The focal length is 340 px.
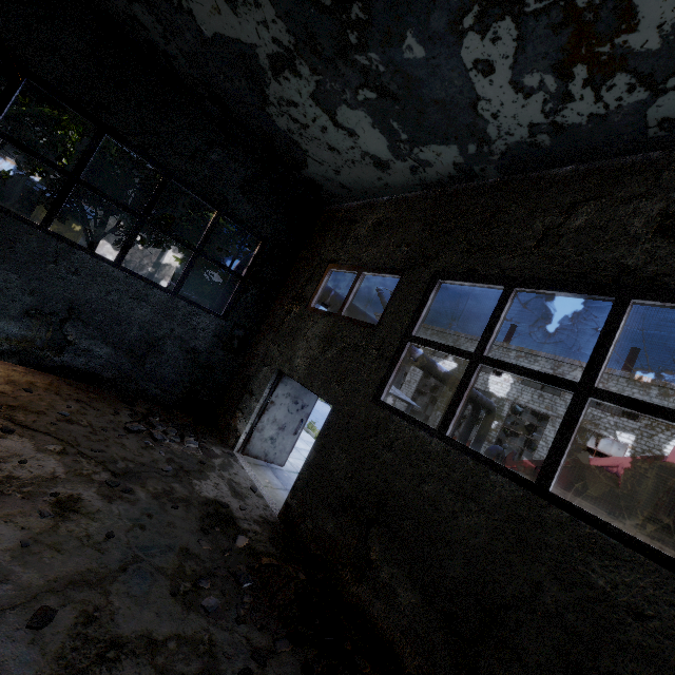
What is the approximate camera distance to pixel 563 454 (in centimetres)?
352

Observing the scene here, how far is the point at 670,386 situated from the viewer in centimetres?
2055

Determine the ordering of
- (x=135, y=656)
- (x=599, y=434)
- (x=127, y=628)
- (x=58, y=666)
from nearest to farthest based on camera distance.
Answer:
(x=58, y=666), (x=135, y=656), (x=127, y=628), (x=599, y=434)

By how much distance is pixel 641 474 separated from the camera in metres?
8.48

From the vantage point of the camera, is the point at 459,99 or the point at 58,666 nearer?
the point at 58,666

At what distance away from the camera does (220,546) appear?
4.55 m

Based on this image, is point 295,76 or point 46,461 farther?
point 295,76

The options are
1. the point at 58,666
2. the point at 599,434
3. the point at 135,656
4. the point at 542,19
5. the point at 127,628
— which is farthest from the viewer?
the point at 599,434

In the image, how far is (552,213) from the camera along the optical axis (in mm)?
4699

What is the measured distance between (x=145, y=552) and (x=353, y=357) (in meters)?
4.10

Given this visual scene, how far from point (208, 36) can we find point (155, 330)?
590cm

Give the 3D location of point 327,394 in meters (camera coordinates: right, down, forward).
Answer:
(-0.19, 1.10, 6.43)

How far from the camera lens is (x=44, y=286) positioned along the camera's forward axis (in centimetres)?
676

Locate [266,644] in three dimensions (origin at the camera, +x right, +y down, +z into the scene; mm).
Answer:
(-729, 3149, 3457)

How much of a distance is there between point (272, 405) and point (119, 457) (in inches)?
133

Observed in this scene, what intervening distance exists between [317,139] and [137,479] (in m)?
7.07

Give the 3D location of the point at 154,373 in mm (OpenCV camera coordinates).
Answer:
(-4482, 891, 8266)

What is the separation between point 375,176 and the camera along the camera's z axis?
730 cm

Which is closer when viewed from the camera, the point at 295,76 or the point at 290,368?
the point at 295,76

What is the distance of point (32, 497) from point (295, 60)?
22.9 ft

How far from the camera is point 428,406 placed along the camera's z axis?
171 ft

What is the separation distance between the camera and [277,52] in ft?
17.7

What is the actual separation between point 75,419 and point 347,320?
522 centimetres
